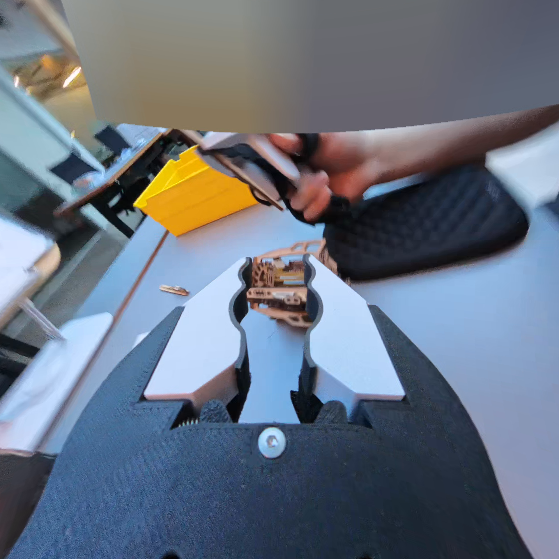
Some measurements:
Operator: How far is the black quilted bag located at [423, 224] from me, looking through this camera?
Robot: Approximately 239 mm.
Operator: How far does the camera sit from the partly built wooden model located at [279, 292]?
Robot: Approximately 197 mm.
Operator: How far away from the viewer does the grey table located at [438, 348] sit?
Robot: Approximately 183 mm.
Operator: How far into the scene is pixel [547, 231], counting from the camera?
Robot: Approximately 199 mm.
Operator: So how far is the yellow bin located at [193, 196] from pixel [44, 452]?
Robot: Approximately 423 mm.
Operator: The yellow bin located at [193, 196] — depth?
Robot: Approximately 450 mm.
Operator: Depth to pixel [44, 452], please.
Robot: Approximately 289 mm.
